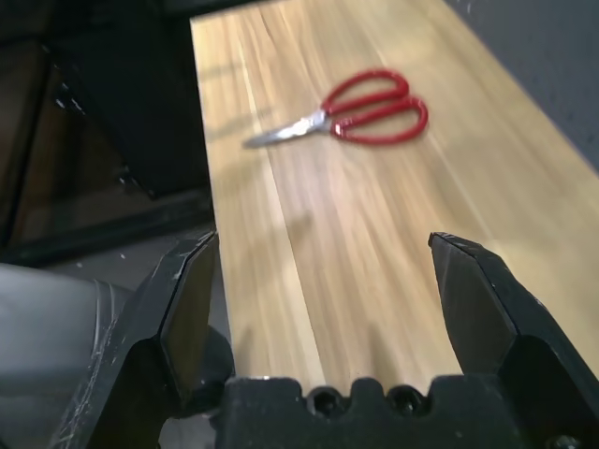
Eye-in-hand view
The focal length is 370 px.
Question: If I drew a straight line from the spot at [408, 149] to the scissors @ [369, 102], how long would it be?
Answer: 2.5 in

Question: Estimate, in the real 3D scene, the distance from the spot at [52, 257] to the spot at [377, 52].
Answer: 37.1 in

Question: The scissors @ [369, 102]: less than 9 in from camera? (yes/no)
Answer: no

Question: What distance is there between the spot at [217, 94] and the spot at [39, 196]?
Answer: 40.7 in

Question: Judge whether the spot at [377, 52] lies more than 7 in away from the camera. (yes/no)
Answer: yes

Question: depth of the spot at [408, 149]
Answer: 12.1 in

